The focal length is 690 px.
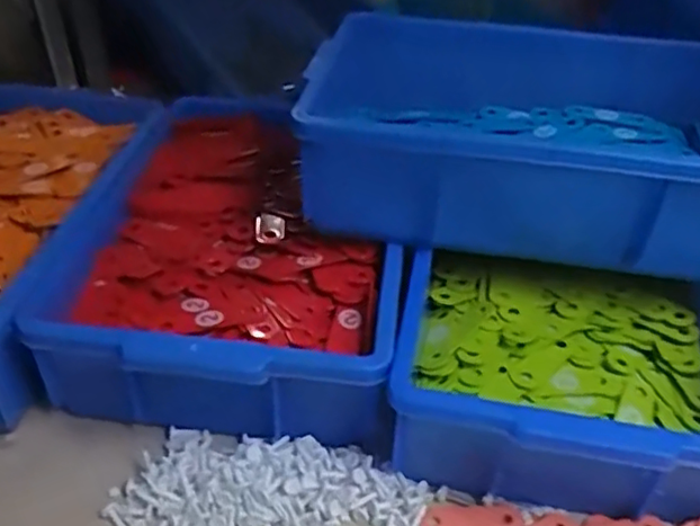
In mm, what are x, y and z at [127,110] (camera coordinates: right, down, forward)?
(-213, -145, 676)

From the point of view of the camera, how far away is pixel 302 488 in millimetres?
444

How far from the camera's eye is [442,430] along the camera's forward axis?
41.1 centimetres

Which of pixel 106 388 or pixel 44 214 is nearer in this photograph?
pixel 106 388

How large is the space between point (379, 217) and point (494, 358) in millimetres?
133

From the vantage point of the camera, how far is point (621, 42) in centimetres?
59.2

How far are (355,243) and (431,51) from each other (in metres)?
0.18

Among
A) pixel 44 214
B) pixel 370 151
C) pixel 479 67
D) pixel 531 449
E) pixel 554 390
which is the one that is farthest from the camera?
pixel 479 67

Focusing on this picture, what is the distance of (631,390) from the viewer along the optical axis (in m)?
0.50

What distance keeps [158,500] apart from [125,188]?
25.9 centimetres

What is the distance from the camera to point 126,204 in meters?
0.54

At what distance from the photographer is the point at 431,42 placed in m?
0.57

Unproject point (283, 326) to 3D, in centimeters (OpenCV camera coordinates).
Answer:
(-4.7, 4.5, 49.0)

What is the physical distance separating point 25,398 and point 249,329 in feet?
0.55

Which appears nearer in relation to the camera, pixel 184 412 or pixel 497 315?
pixel 184 412

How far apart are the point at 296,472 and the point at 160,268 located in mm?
183

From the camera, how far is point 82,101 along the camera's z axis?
686 mm

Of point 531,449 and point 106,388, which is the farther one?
point 106,388

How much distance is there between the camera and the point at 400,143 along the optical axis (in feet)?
1.42

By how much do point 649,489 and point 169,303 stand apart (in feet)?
1.13

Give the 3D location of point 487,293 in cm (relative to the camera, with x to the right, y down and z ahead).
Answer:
(10.9, 2.4, 54.3)

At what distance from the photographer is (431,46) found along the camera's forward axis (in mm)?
572

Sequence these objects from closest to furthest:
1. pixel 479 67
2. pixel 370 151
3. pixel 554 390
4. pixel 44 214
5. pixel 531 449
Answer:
pixel 531 449 < pixel 370 151 < pixel 554 390 < pixel 44 214 < pixel 479 67
